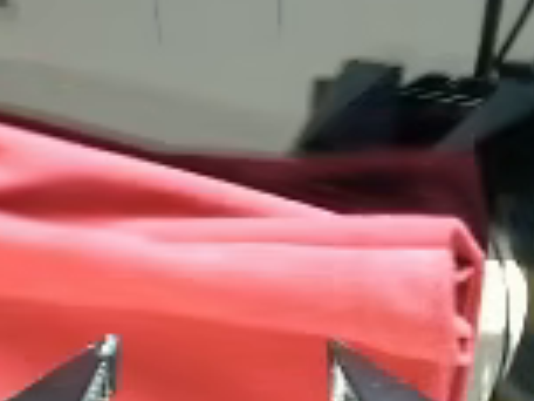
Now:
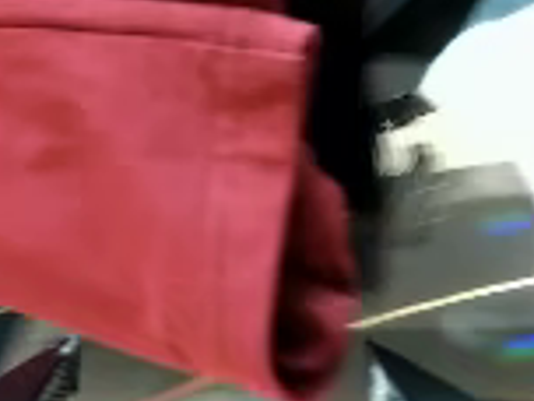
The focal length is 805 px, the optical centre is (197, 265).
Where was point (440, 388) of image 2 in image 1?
on the gripper
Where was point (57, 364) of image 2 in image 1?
on the gripper
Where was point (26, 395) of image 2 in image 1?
on the gripper
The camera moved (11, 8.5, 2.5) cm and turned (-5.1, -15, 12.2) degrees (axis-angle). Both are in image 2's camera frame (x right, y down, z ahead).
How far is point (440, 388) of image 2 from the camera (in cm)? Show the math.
Match in image 1: it moves with the camera, so can't triangulate
Estimated depth ≈ 14.2 cm
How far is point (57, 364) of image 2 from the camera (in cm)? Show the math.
Match in image 1: it moves with the camera, so can't triangulate
Estimated depth ≈ 15.4 cm
